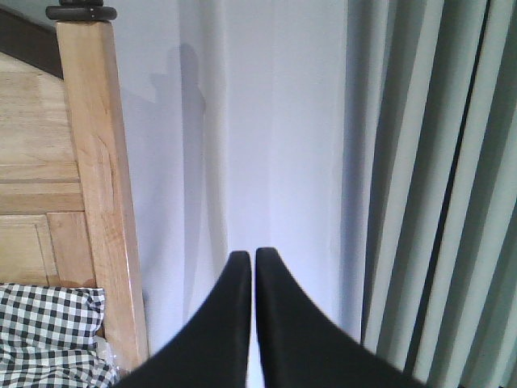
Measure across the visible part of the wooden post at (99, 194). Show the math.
Real span ~ 7.5 cm
Edges: (83, 197), (130, 191)
Apparent span = sqrt((130 - 83)**2 + (197 - 191)**2) = 47 px
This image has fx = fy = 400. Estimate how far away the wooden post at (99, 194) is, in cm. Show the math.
Distance = focal length * real span / apparent span = 400 * 7.5 / 47 = 63.8 cm
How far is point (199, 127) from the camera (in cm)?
76.0
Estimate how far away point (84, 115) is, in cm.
60.4
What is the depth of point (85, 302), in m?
0.700
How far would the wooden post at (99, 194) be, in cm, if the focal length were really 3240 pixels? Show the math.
Distance = focal length * real span / apparent span = 3240 * 7.5 / 47 = 517.0 cm
